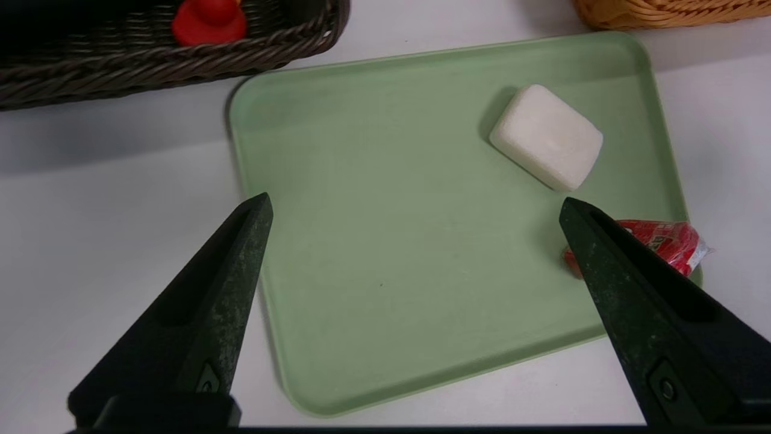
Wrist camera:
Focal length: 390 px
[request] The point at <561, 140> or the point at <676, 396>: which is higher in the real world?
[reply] point at <676, 396>
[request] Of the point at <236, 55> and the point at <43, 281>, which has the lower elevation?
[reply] point at <43, 281>
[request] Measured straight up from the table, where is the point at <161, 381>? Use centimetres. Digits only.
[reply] 24.5
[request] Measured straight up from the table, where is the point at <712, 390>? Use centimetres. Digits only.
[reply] 25.8
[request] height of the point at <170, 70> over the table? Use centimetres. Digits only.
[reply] 9.8
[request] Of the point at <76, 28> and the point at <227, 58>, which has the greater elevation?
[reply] point at <227, 58>
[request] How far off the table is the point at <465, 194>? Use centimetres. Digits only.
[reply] 0.0
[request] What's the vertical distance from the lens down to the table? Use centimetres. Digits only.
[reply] 31.6
